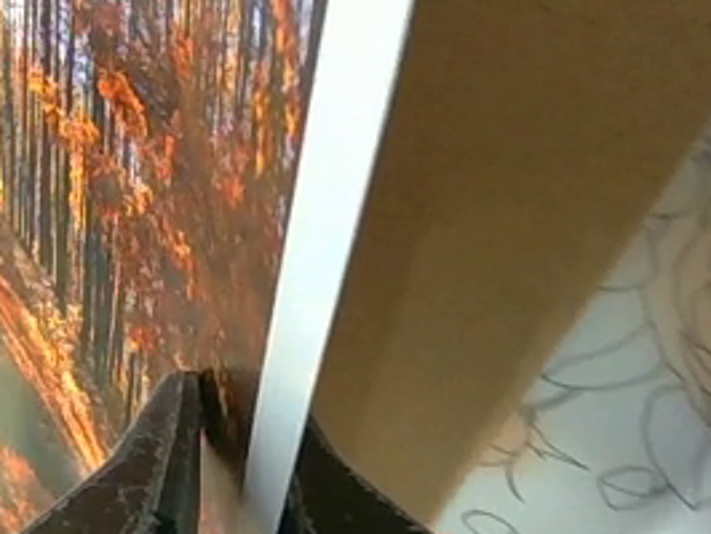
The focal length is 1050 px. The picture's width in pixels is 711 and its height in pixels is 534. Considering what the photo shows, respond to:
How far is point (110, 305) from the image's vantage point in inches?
7.85

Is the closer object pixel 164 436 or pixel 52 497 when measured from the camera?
pixel 164 436

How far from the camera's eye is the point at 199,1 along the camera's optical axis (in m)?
0.150

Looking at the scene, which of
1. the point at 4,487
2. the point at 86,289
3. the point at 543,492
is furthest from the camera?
the point at 4,487

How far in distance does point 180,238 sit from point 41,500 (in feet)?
0.419

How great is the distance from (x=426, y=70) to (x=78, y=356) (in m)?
0.117

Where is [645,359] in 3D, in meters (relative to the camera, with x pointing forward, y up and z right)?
(0.137, -0.012, 0.036)

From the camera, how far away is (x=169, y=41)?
158 mm

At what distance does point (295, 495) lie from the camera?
3.98 inches

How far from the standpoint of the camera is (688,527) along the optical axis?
0.144 m

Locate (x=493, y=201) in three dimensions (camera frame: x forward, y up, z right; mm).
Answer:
(137, 8, 17)

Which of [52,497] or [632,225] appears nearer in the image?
[632,225]

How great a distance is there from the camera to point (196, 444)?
0.135 metres

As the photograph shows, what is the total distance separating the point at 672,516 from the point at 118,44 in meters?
0.109

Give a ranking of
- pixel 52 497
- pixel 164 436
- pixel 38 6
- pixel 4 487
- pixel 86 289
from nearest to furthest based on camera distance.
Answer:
pixel 164 436, pixel 38 6, pixel 86 289, pixel 52 497, pixel 4 487

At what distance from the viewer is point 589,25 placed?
119 mm

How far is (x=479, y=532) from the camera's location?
6.72 inches

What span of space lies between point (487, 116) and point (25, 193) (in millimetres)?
113

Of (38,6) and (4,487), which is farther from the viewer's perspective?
(4,487)

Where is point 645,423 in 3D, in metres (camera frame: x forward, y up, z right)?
(0.141, -0.020, 0.037)

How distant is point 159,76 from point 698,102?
8.2 cm

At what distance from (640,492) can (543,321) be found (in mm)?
27

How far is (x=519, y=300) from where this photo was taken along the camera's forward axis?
14.3 centimetres
